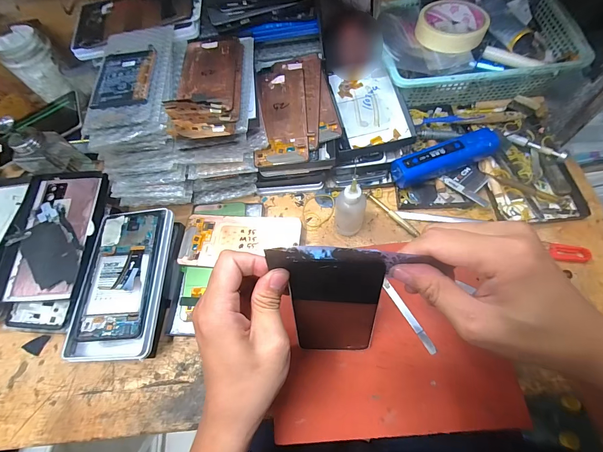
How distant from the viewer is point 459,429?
0.29m

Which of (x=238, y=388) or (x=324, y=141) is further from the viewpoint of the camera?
(x=324, y=141)

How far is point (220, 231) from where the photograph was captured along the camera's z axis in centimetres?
39.7

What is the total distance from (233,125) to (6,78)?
0.46 metres

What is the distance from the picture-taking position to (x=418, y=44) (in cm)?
42.1

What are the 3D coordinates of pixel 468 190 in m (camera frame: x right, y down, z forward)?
(0.215, -0.046, 0.383)

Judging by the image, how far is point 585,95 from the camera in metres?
0.35

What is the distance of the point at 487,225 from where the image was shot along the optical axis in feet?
0.66

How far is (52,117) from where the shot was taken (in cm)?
49.4

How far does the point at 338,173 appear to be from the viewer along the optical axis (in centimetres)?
42.6

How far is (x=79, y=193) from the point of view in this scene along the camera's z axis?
0.41m

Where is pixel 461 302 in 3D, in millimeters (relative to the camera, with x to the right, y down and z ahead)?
(106, 51, 197)

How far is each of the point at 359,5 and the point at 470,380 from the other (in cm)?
46.0

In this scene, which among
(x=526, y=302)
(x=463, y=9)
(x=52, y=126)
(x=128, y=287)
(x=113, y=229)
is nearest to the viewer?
(x=526, y=302)

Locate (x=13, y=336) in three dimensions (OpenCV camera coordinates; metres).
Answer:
(-0.366, 0.140, 0.377)

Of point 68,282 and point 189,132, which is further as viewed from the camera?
point 68,282

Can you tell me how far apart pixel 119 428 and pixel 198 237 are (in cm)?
22.8

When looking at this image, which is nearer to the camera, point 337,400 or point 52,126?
point 337,400

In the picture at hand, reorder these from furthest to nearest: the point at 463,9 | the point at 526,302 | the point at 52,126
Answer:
the point at 52,126
the point at 463,9
the point at 526,302

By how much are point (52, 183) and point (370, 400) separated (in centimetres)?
49.6

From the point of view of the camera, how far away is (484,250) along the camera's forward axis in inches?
6.98

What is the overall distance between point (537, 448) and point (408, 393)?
67.4 cm

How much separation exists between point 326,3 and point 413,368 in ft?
1.48
